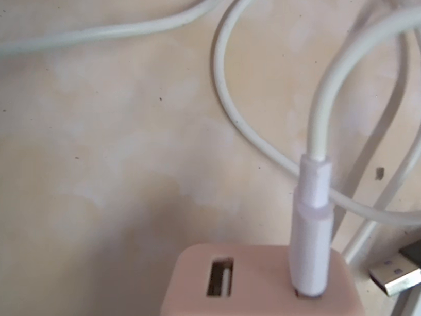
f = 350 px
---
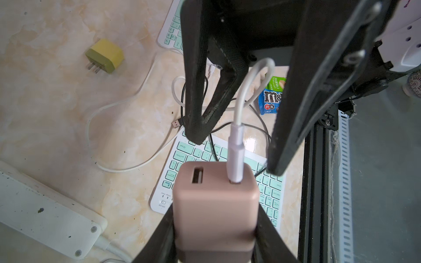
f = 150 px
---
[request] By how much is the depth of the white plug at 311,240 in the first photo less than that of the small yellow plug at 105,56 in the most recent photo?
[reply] 0.202 m
